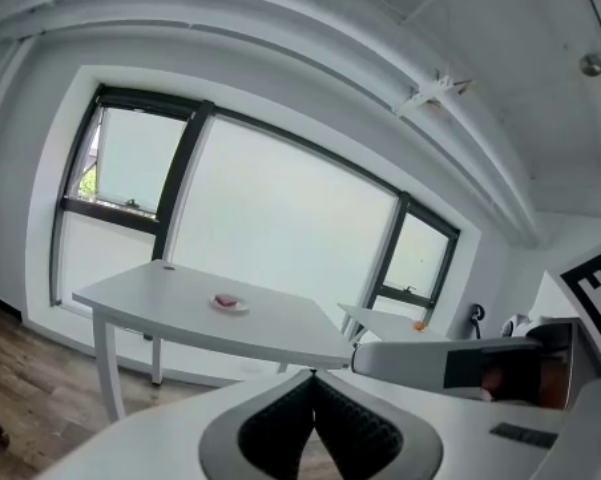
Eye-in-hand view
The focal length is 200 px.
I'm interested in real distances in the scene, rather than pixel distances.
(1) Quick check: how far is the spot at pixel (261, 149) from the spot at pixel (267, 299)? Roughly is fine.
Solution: Best guess: 3 feet.
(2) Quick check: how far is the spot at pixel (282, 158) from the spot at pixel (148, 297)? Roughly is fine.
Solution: Best guess: 4 feet.
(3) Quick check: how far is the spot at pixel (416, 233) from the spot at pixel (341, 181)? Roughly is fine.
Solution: Best guess: 3 feet.
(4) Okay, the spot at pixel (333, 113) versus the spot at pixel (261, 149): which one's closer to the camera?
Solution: It looks like the spot at pixel (333, 113) is nearer.
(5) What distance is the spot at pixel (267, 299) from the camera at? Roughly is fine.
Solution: The spot at pixel (267, 299) sits about 3 feet away.
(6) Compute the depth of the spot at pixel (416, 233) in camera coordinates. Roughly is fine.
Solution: That's 5 feet.
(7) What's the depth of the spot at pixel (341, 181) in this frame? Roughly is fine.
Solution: Looks like 5 feet.
